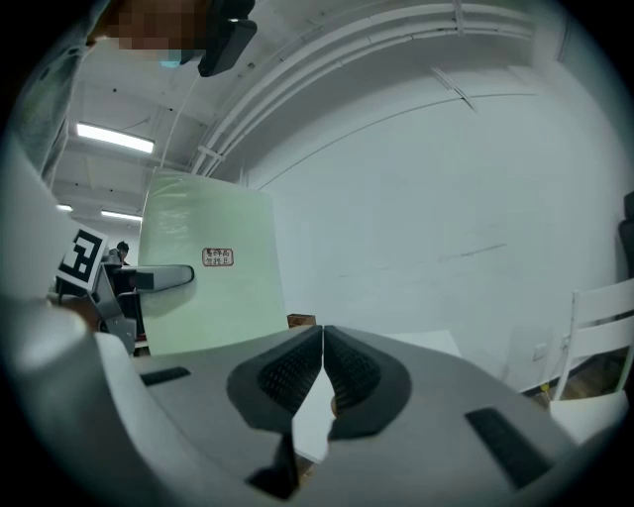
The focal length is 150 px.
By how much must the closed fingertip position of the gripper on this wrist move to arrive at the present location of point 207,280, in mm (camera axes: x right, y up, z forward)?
(-174, 7, 99)

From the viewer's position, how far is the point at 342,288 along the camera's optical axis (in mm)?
986

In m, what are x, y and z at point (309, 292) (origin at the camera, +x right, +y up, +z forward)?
(-0.080, -0.312, 1.122)

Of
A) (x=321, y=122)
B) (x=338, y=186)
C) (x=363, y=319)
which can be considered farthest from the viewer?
(x=321, y=122)

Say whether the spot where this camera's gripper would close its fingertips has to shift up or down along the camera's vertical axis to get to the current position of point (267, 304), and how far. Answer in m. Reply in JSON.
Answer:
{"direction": "down", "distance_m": 0.051}

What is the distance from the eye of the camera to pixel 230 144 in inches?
58.92

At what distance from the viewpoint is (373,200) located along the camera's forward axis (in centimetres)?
92.1

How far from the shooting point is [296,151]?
1358 millimetres

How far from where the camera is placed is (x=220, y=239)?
0.234 metres

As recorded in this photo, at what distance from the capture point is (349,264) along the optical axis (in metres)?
0.976

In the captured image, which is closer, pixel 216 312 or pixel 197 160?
pixel 216 312

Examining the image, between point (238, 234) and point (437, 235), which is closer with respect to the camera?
point (238, 234)

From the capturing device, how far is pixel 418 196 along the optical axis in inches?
30.49

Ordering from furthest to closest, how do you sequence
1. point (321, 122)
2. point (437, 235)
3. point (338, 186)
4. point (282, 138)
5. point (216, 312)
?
point (282, 138) > point (321, 122) > point (338, 186) > point (437, 235) > point (216, 312)

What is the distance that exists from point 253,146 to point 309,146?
1.261 meters

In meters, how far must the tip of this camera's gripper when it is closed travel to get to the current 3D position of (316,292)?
1.014

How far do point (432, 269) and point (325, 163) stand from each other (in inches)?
43.66

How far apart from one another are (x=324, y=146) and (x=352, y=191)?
57.9cm

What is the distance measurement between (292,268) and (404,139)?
130.9cm

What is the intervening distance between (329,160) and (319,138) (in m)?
0.343

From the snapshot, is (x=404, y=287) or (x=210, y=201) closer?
(x=210, y=201)

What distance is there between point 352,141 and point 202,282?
1.341 metres

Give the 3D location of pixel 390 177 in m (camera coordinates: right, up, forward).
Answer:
(0.463, 0.486, 0.868)

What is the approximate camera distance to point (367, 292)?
896 mm

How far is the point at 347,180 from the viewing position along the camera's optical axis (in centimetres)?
103.4

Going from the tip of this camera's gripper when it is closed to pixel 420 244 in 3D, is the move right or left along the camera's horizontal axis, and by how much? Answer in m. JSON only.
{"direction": "right", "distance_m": 0.578}

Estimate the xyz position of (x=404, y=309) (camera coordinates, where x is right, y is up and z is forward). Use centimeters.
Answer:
(48.9, -33.3, 76.8)
